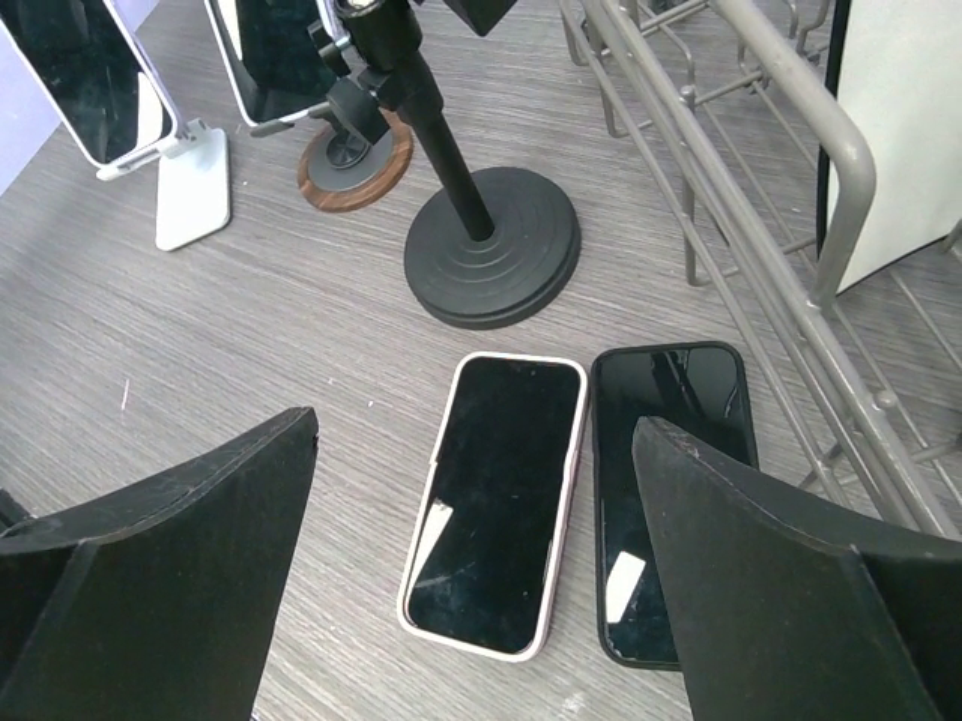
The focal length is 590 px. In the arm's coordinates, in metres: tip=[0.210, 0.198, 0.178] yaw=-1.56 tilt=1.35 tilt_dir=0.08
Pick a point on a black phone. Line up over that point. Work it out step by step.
Black phone: pixel (623, 484)
Going straight down, the gripper lands at: (582, 537)
Offset right in the image: about 0.022 m
Offset up in the image: about 0.022 m
Image right, in the arm's axes = (cos(yaw), sin(yaw)) = (cos(-1.56), sin(-1.56)) = (0.011, -1.000)
Image up, in the arm's axes = (-sin(yaw), cos(yaw)) = (1.000, 0.011)
Move = offset right * image right + offset up * image up = 0.022 * (0.011, -1.000) + 0.022 * (1.000, 0.011) = (0.022, -0.022) m
Target = tip + move = (0.210, 0.198) + (0.022, -0.022) = (0.232, 0.176) m
Length of the move = sqrt(0.022^2 + (-0.022)^2) = 0.031 m
Already lined up (within 0.02 m)? 0.031 >= 0.02, so no
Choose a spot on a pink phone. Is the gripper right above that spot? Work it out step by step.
Pink phone: pixel (495, 500)
Going straight down, the gripper lands at: (582, 537)
Offset right in the image: about -0.041 m
Offset up in the image: about 0.018 m
Image right, in the arm's axes = (cos(yaw), sin(yaw)) = (cos(-1.56), sin(-1.56)) = (0.011, -1.000)
Image up, in the arm's axes = (-sin(yaw), cos(yaw)) = (1.000, 0.011)
Move = offset right * image right + offset up * image up = -0.041 * (0.011, -1.000) + 0.018 * (1.000, 0.011) = (0.018, 0.041) m
Target = tip + move = (0.210, 0.198) + (0.018, 0.041) = (0.228, 0.239) m
Length of the move = sqrt(0.018^2 + 0.041^2) = 0.045 m
Lined up (within 0.02 m)? 0.045 >= 0.02, so no
